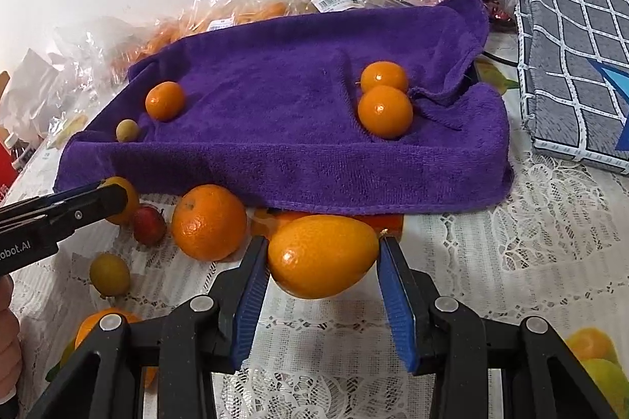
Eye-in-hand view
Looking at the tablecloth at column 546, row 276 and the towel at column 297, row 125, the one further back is the towel.
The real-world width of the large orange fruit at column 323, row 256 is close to 3.9cm.
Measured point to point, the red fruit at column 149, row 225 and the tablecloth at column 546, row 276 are 21.5cm apart.
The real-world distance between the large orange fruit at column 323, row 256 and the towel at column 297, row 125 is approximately 13.3cm.
